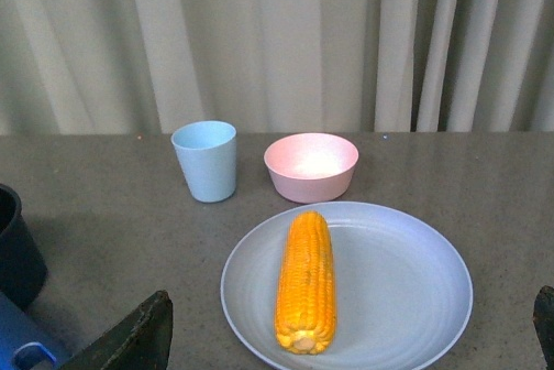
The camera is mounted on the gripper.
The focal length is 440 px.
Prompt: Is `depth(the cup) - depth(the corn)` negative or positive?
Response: positive

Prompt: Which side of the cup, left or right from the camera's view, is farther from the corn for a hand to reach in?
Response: left

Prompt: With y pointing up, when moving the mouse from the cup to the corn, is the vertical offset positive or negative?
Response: negative

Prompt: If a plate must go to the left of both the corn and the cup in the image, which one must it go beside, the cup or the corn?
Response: the cup

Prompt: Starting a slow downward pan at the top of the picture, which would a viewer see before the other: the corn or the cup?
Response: the cup

